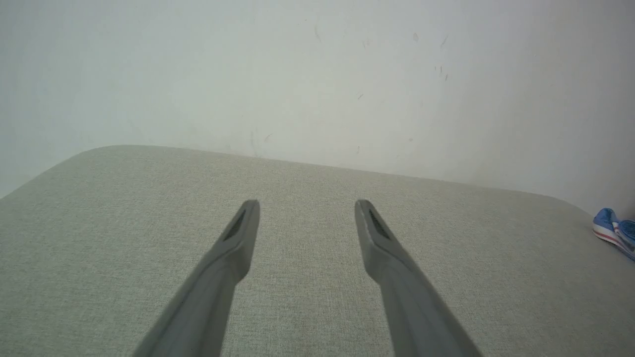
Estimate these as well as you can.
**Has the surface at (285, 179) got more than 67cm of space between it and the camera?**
No

